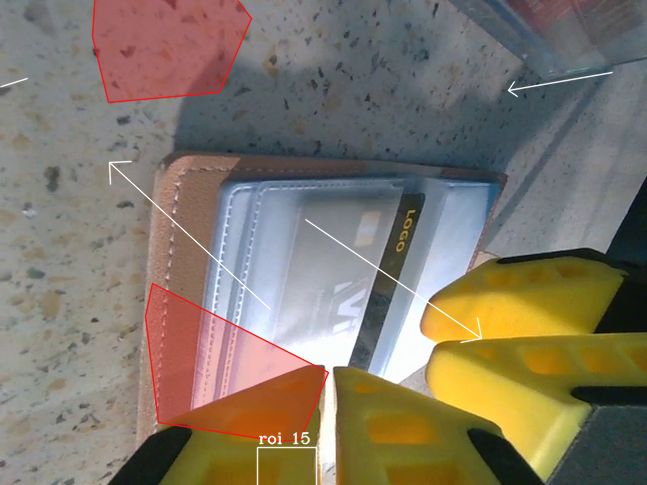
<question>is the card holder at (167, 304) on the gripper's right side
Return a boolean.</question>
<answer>false</answer>
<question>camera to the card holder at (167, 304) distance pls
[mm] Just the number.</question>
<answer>84</answer>
